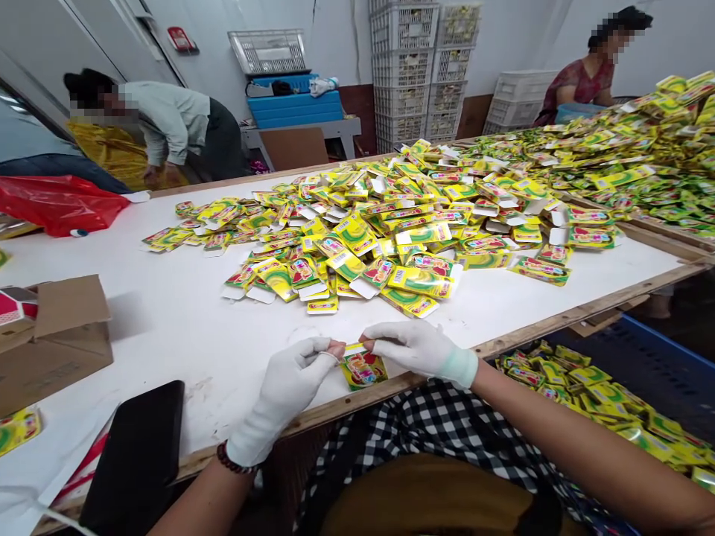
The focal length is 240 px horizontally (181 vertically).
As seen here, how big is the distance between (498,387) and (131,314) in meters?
0.684

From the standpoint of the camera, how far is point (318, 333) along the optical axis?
429 mm

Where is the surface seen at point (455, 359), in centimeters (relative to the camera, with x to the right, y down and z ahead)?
(11.0, 13.5, 25.9)

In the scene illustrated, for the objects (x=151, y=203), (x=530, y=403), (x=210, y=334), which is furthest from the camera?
(x=151, y=203)

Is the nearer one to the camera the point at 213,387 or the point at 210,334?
the point at 213,387

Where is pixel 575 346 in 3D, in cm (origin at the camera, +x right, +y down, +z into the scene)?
(80.1, 38.1, 82.9)

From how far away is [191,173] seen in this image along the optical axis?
2.224m

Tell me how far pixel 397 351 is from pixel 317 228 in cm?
42.3

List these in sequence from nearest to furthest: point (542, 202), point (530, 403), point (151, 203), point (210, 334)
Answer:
point (530, 403) < point (210, 334) < point (542, 202) < point (151, 203)

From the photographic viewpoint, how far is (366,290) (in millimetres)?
445

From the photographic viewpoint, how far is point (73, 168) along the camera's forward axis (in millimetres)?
1049

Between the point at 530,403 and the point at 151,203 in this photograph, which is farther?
the point at 151,203

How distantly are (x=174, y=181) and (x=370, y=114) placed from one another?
2.194 metres

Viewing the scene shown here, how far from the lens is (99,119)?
4.973 ft

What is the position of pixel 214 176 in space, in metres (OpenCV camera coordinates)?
(-1.098, -0.944, 1.884)

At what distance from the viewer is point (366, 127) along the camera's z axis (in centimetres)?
275.9

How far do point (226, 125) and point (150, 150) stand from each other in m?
0.637

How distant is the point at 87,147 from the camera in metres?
1.757

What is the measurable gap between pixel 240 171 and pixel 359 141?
1791mm

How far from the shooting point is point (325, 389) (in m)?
0.344

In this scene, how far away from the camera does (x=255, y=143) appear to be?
2.336 meters

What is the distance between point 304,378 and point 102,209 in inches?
44.25
